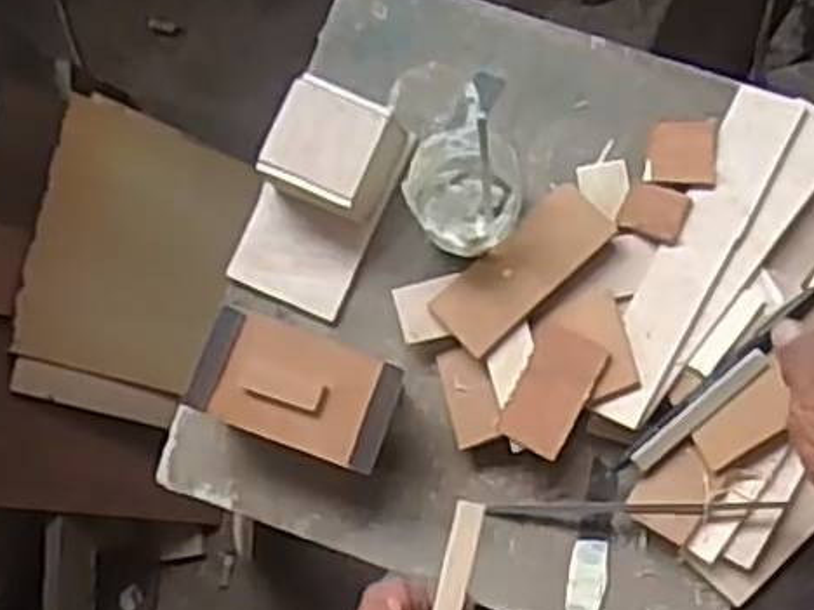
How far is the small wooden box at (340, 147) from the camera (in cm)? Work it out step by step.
Edge pixels: (274, 118), (395, 170)
Real size ≈ 7.7 cm
Apparent size = √((395 - 274)² + (170 - 118)²) = 132 px
Focal length ≈ 1060 px
Distance = focal length · real size / apparent size = 1060 · 7.7 / 132 = 61.8 cm
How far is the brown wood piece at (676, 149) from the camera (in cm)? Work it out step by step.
Edge pixels: (646, 153), (716, 153)
Real size ≈ 4.1 cm
Apparent size = 716 - 646 = 70 px
Distance = focal length · real size / apparent size = 1060 · 4.1 / 70 = 62.1 cm
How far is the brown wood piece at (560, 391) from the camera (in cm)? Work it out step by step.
Edge pixels: (576, 332), (522, 450)
Real size ≈ 7.4 cm
Apparent size = √((576 - 522)² + (450 - 332)²) = 130 px
Distance = focal length · real size / apparent size = 1060 · 7.4 / 130 = 60.3 cm
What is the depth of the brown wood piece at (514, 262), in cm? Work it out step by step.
Edge pixels: (448, 334), (591, 204)
Real size ≈ 11.2 cm
Apparent size = √((591 - 448)² + (334 - 204)²) = 193 px
Distance = focal length · real size / apparent size = 1060 · 11.2 / 193 = 61.5 cm
